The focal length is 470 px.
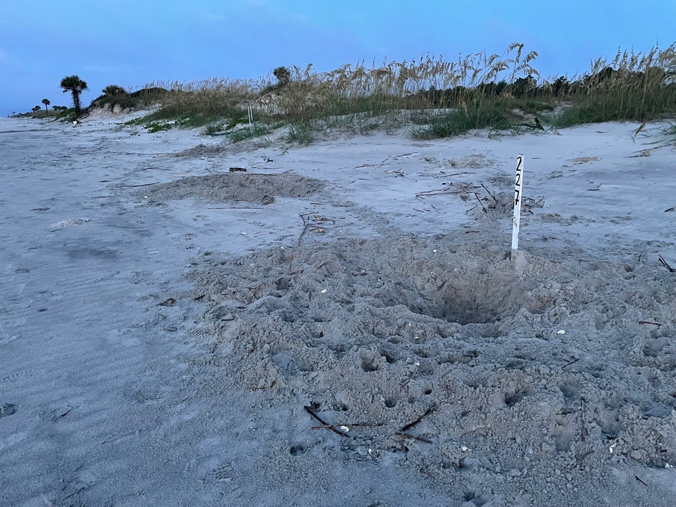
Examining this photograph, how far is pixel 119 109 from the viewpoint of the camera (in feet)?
80.5

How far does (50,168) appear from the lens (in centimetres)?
772

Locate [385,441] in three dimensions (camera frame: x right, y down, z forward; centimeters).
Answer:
(17, 68, 170)

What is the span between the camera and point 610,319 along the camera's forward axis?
2375mm

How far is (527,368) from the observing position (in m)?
1.98

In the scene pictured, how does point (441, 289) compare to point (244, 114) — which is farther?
point (244, 114)

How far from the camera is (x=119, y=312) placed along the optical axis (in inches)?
106

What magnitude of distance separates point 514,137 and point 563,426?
7.01 meters

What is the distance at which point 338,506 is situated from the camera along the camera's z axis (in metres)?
1.45

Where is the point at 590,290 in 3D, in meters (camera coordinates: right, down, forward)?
(1.45, 0.22, 2.68)

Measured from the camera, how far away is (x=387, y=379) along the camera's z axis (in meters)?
1.97

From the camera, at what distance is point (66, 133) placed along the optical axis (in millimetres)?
15867

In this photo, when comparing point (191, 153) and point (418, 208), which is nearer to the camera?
point (418, 208)

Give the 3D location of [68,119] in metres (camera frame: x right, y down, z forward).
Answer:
(-15.94, -7.93, 27.52)

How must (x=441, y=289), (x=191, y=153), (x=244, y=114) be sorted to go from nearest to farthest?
(x=441, y=289) → (x=191, y=153) → (x=244, y=114)

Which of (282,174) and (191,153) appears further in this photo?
(191,153)

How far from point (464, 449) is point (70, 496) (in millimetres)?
1311

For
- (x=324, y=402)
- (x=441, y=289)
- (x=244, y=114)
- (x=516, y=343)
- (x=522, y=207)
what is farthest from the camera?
(x=244, y=114)

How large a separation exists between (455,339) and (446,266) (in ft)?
3.08

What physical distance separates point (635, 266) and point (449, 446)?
6.76 ft

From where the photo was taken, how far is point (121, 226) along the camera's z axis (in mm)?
4418

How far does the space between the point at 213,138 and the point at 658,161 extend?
30.7 ft

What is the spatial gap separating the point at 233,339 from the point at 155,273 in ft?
4.08
